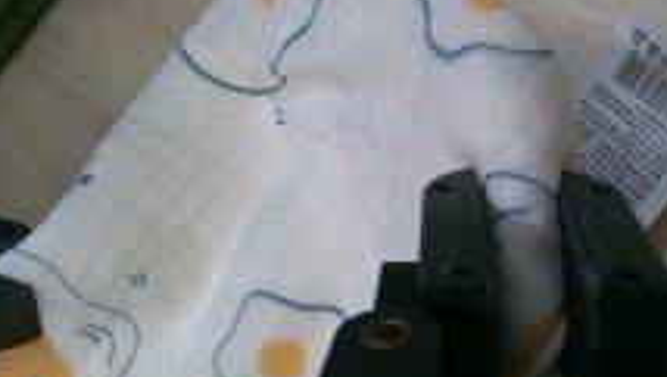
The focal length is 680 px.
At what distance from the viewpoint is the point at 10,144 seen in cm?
29.2

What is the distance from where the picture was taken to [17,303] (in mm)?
167

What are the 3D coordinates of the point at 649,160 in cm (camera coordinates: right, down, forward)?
(6.6, -0.6, 13.3)

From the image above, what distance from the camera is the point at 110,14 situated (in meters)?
0.286

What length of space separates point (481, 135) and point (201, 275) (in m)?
0.076

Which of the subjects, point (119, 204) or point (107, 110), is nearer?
point (119, 204)

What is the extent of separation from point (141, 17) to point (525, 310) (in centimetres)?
22.5

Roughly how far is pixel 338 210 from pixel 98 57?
0.580 ft

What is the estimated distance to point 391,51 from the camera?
0.487ft

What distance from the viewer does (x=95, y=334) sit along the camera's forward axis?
0.167 m

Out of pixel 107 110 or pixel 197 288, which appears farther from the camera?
pixel 107 110

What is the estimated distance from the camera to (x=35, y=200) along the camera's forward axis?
26.8 centimetres

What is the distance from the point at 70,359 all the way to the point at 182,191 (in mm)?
46

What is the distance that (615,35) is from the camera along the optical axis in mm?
155

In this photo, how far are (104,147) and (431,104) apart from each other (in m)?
0.094

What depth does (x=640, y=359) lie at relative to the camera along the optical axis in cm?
7.1

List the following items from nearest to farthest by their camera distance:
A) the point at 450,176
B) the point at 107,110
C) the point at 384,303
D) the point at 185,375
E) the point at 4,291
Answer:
the point at 384,303
the point at 450,176
the point at 185,375
the point at 4,291
the point at 107,110

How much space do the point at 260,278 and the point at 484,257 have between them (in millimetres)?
74

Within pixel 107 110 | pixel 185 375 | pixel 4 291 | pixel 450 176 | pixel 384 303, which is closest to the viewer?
pixel 384 303

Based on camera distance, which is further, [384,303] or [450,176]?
[450,176]

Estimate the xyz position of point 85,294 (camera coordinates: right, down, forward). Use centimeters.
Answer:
(-5.7, 2.5, 17.2)

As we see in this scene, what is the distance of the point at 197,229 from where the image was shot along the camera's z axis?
16.7cm

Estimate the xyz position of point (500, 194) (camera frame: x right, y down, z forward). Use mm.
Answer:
(26, 1, 102)
